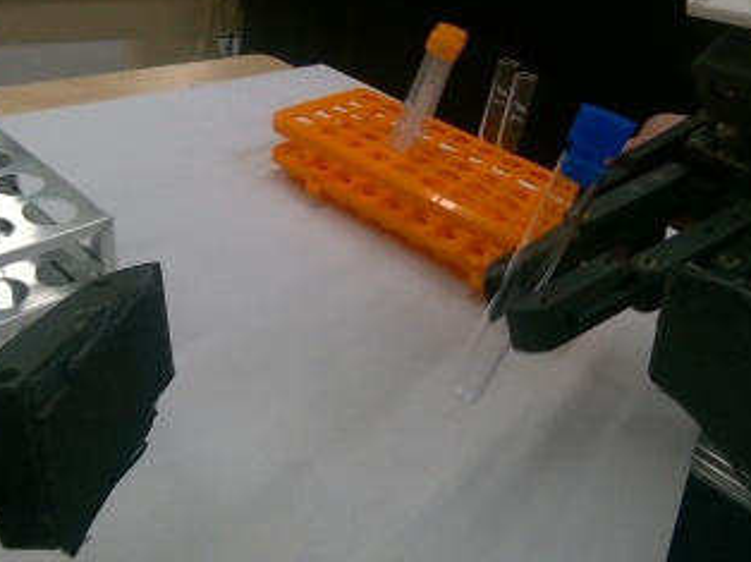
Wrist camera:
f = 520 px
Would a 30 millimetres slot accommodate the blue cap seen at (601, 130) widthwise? Yes
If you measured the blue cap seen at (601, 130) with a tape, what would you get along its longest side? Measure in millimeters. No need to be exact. 24 millimetres
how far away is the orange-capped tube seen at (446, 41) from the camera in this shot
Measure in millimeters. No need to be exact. 320 millimetres
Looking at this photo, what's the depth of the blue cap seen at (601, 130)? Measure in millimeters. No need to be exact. 169 millimetres
